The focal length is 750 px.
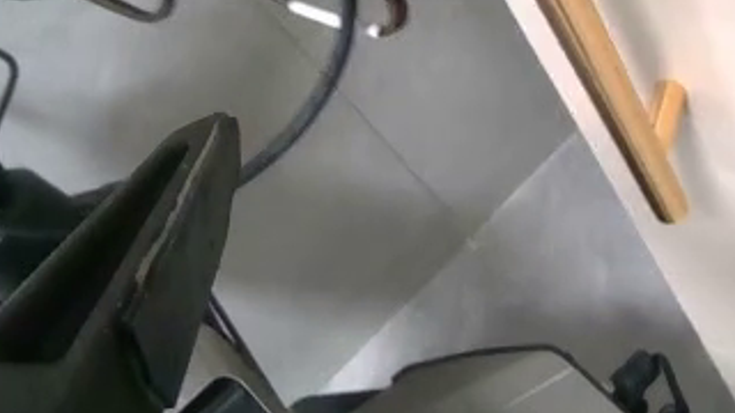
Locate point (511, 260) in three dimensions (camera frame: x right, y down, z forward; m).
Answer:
(0.193, 0.071, 0.989)

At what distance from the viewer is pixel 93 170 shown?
78.6 cm

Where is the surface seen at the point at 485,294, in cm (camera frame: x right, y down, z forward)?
(15.9, 11.7, 99.4)

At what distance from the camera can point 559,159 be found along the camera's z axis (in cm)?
99.7

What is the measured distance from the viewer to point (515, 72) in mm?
907

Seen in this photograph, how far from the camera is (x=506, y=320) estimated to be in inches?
37.79

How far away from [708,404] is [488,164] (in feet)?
1.302

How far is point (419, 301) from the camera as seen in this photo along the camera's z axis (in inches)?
41.67

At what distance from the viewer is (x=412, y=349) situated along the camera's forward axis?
1034 millimetres

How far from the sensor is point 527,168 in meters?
1.005

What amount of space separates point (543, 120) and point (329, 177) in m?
0.296

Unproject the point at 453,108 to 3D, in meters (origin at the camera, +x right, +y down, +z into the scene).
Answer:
(0.106, -0.119, 0.902)

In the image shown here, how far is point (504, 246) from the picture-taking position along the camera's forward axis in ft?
3.290

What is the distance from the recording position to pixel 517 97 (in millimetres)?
930
